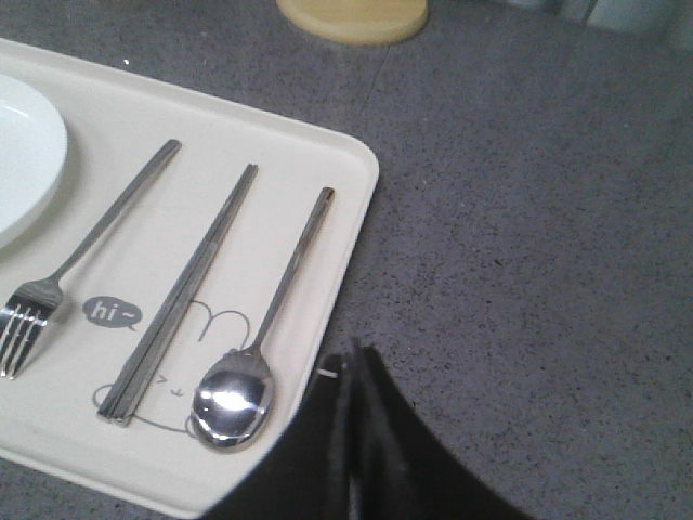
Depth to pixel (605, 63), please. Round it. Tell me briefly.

The depth of pixel (605, 63) is 21 inches.

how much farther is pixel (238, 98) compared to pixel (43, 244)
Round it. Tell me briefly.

Along the optical axis, pixel (238, 98) is offset behind pixel (43, 244) by 4 inches.

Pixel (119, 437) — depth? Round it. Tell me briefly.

The range from the camera to pixel (119, 437) is 10 inches.

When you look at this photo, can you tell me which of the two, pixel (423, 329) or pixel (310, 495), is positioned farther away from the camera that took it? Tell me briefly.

Of pixel (423, 329) and pixel (310, 495), the one farther from the camera is pixel (423, 329).

